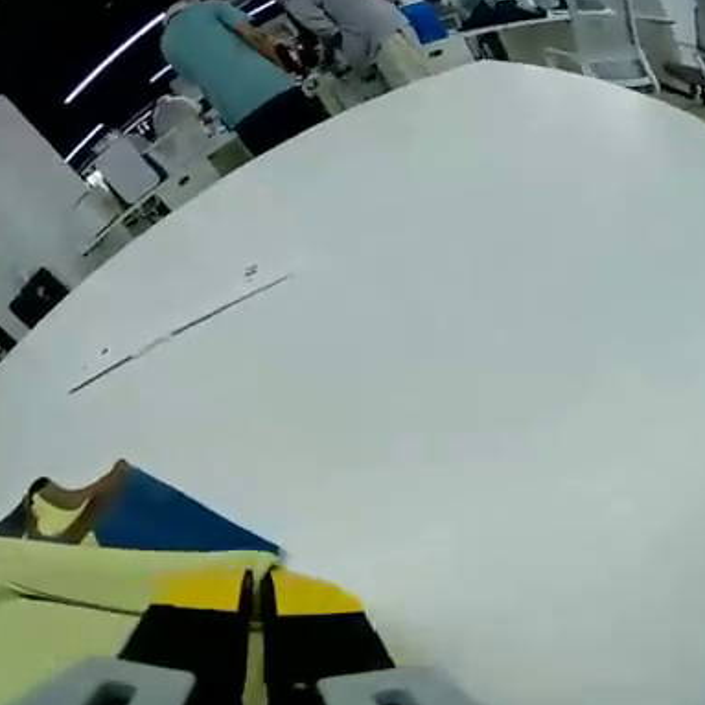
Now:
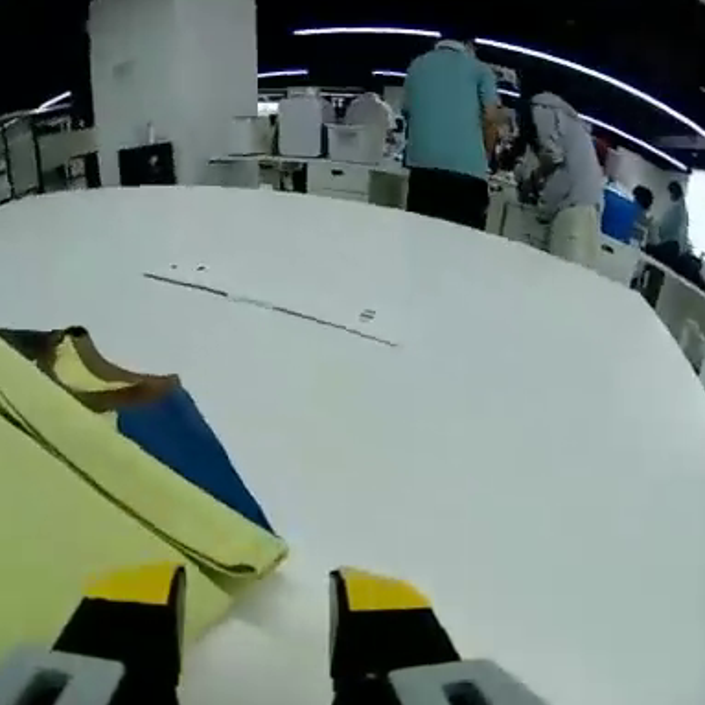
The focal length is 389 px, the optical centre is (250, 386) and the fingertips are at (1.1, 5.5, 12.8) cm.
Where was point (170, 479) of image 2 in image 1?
[156, 560]
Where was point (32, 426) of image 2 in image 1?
[41, 591]
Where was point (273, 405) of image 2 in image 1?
[210, 421]
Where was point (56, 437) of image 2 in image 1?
[61, 587]
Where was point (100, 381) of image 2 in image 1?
[72, 512]
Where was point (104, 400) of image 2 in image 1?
[80, 527]
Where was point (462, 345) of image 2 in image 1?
[349, 224]
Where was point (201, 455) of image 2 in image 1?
[173, 518]
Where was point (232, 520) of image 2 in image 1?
[218, 561]
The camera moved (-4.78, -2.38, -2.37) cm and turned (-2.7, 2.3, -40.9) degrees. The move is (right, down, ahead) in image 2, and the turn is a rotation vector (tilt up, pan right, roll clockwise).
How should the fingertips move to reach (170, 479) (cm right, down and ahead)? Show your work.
In image 1: (156, 560)
Lens distortion: too large to triangulate
Estimated depth ≈ 18.0 cm
Right of the camera ≈ -3.9 cm
Down from the camera ≈ 4.5 cm
From the fingertips = (right, down, depth) − fingertips = (-3.9, 4.5, 18.0) − (1.1, 5.5, 12.8) = (-5.0, -1.0, 5.2) cm
Is that point where the fingertips would close? no
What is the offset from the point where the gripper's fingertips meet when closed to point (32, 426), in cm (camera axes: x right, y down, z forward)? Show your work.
In image 1: (41, 591)
Lens distortion: too large to triangulate
Estimated depth ≈ 21.0 cm
Right of the camera ≈ -13.4 cm
Down from the camera ≈ 2.4 cm
From the fingertips = (right, down, depth) − fingertips = (-13.4, 2.4, 21.0) − (1.1, 5.5, 12.8) = (-14.5, -3.1, 8.2) cm
Is that point where the fingertips would close? no
